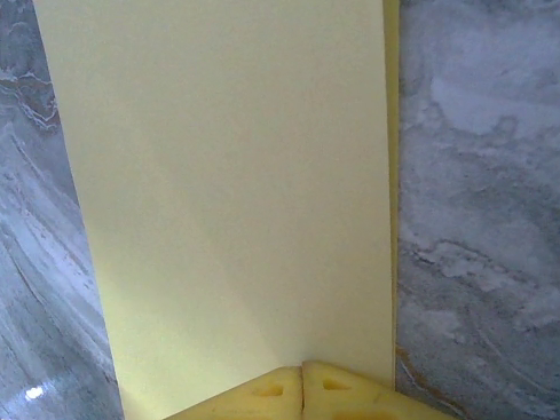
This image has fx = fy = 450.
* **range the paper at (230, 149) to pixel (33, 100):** 0.085 meters.
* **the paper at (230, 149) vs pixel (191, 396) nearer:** The paper at (230, 149).
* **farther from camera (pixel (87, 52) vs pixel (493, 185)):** Pixel (87, 52).
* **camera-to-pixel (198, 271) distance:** 0.106 meters.
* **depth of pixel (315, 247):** 0.082 meters.
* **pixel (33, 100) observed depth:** 0.140 meters.
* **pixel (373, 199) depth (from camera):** 0.072 meters.
